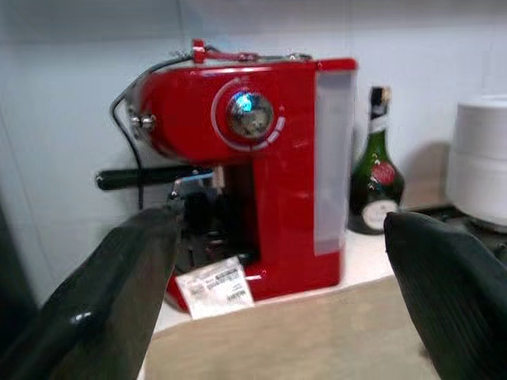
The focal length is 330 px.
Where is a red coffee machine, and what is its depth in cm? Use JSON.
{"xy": [262, 157], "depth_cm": 35.3}
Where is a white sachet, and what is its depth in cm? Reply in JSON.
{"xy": [213, 285], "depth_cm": 37.7}
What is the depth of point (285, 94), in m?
0.330
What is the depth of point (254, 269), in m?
0.397
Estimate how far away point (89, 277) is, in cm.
6.1
